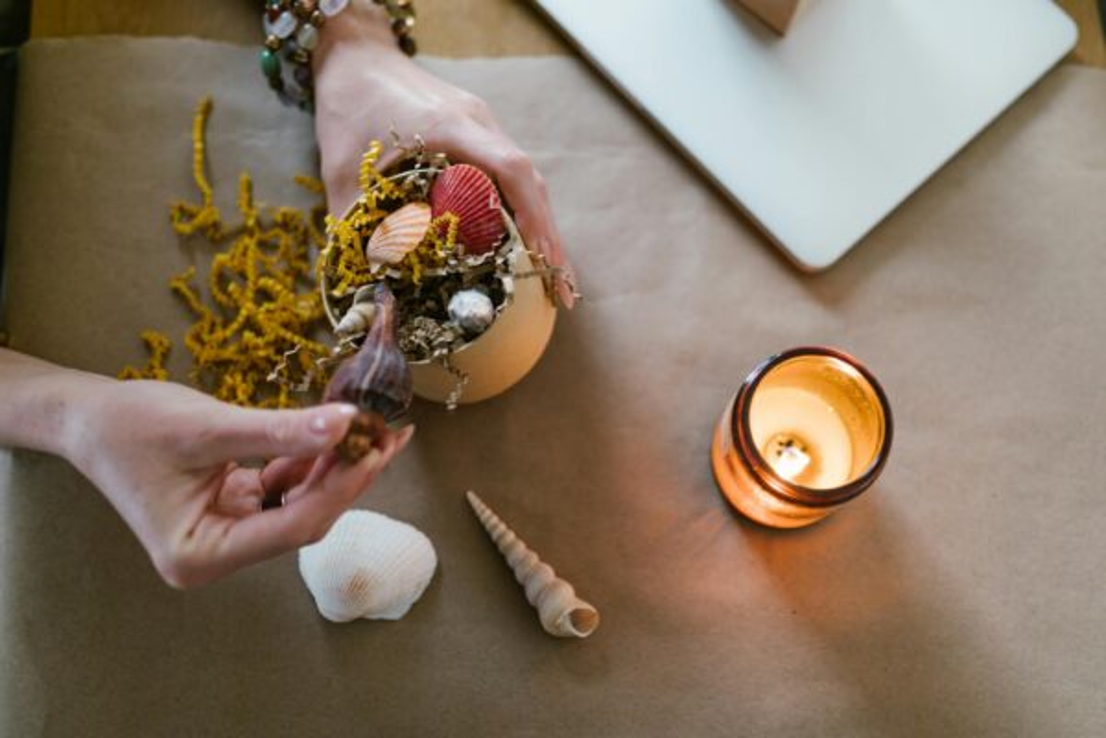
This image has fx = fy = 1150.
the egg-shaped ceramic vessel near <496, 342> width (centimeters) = 10.9
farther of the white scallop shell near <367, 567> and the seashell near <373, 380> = white scallop shell
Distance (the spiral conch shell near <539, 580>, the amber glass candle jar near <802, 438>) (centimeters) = 15.0
